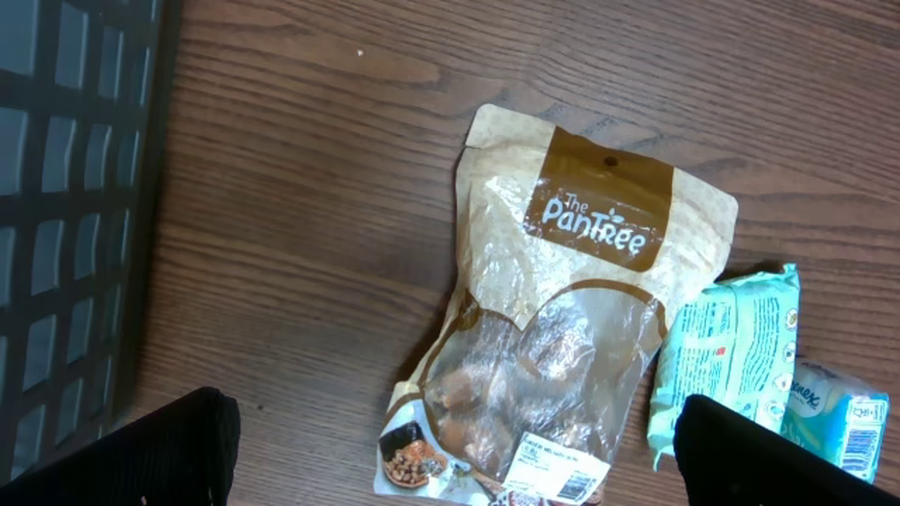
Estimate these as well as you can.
On which side, left or right, of the fingers is the teal packet at 729,345?
Answer:
Right
is the tan-and-brown snack pouch left of the jaws
Answer yes or no.
Answer:
No
Tell me how to nudge the arm so it's aiming right at the white label at 554,472.
Answer:
Right: 0.057 m, then down: 0.145 m
What's the depth to the teal packet at 729,345?
Answer:
0.254 m
Along the gripper's pointing direction, how far is the fingertip plane from the tan-and-brown snack pouch?
Answer:
0.143 m
The white label at 554,472: still ahead of the fingertips after they advance 0.05 m in the direction they face? Answer yes or no.
Answer:
Yes
